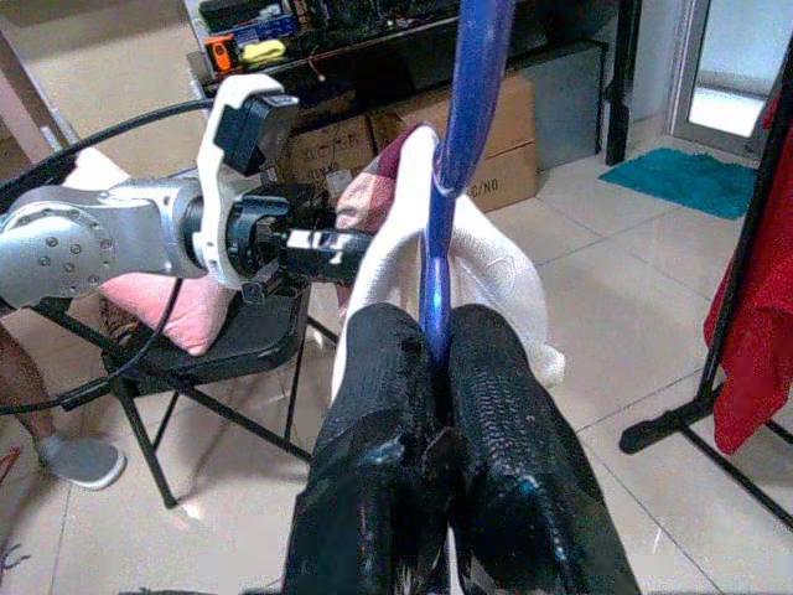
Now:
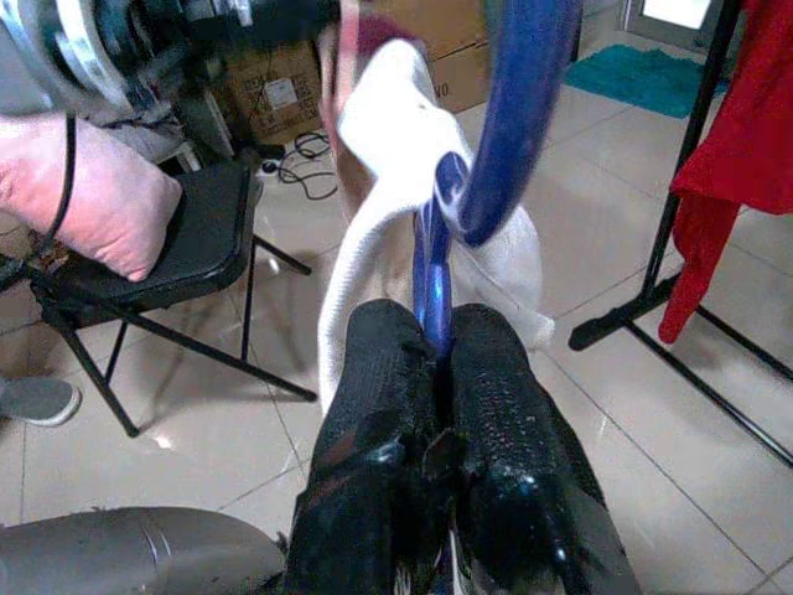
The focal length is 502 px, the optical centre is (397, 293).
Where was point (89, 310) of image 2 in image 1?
[150, 380]
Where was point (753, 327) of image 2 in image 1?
out of view
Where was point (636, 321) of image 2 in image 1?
[692, 426]
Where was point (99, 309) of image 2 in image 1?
[158, 379]
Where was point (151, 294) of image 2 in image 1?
[208, 368]
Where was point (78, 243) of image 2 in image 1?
[149, 317]
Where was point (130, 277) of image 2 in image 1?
[191, 351]
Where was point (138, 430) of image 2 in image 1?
[176, 501]
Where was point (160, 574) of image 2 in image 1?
out of view
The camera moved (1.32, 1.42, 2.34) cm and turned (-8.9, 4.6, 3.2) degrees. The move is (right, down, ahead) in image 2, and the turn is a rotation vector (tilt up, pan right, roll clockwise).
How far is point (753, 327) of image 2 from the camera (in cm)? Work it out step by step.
Same point in image 1: out of view, so can't triangulate
Depth by eye ≈ 97.0 cm
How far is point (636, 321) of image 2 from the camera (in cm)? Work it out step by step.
Same point in image 1: (692, 426)
Lens distortion: small
Without the rotation = (692, 426) rotated by (8.9, -4.6, -3.2) degrees = (638, 327)
Shift in y = 327 − 321 = 6 px, too small to triangulate
Depth by eye ≈ 102.7 cm
